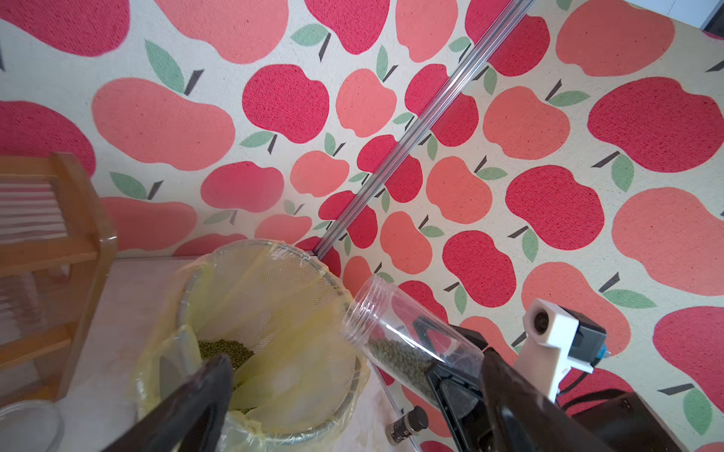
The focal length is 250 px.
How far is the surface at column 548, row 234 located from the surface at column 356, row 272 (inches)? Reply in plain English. Straight-line distance, the surface at column 548, row 234 to the surface at column 356, row 272: 21.1 inches.
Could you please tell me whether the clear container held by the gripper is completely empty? No, it has small green bean-like pieces inside.
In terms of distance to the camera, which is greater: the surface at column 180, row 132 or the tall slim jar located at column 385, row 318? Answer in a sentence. From the camera's viewpoint, the farther of the surface at column 180, row 132 and the tall slim jar located at column 385, row 318 is the surface at column 180, row 132.
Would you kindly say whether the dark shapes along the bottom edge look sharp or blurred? The dark shapes along the bottom edge look blurred and out of focus.
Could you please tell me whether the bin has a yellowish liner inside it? Yes, the bin is lined with a translucent yellowish bag.
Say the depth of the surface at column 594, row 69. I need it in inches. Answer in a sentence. The camera is separated from the surface at column 594, row 69 by 20.8 inches.
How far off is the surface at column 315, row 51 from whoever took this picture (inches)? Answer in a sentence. Seen from the camera, the surface at column 315, row 51 lies at a depth of 18.0 inches.
